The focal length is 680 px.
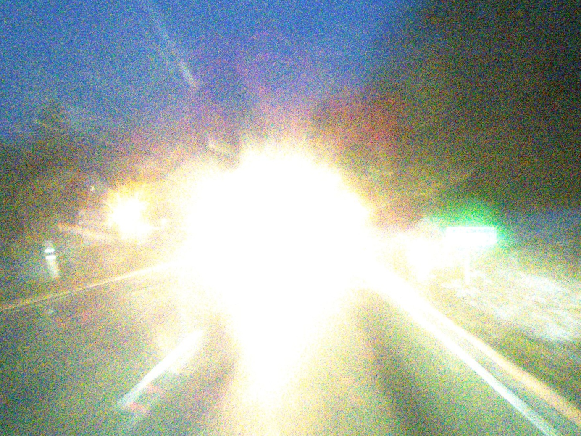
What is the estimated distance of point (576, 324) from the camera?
347 inches

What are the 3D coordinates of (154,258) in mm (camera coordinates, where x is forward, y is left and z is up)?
(27155, 5339, -1512)

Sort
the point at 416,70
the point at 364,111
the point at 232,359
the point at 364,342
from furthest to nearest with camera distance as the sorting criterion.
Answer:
the point at 364,111 → the point at 416,70 → the point at 364,342 → the point at 232,359

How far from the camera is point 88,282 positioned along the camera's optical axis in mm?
17062

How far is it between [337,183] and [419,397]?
60671mm

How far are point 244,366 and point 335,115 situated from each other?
59.8m

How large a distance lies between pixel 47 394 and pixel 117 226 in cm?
6539

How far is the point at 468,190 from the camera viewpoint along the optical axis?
1534 cm

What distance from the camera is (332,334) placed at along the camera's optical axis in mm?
9403

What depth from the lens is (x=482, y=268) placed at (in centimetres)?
1525

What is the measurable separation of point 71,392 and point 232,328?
3.76 m

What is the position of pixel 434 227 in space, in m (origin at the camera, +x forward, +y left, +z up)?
(15.43, -3.31, -0.21)

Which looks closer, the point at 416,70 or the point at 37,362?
the point at 37,362

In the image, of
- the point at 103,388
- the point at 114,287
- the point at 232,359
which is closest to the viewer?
the point at 103,388

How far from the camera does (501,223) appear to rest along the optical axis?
49.8ft

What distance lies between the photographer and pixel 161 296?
1430cm

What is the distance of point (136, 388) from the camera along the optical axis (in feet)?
21.2

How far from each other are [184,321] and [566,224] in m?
8.16

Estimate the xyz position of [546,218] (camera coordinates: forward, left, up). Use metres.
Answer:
(15.64, -6.03, -0.01)

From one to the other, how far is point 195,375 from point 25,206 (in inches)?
2832

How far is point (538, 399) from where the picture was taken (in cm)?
603

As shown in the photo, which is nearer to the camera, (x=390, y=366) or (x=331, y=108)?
(x=390, y=366)

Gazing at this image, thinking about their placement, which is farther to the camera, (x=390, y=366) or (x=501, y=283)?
(x=501, y=283)
